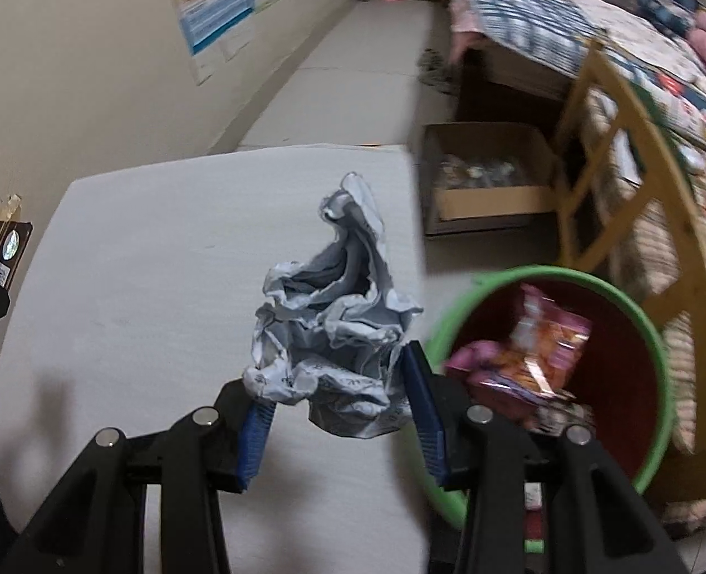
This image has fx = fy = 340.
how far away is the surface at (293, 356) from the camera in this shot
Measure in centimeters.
It's roughly 9.8 cm from the lens.

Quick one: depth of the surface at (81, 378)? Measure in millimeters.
Roughly 271 mm.

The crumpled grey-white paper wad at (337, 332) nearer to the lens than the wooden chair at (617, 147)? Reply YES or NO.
YES

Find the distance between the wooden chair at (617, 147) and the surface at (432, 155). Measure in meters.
Best guess: 0.398 m.

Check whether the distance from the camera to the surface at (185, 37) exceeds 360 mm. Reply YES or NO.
YES

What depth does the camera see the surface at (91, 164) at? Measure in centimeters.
Somewhere near 55.7 cm.

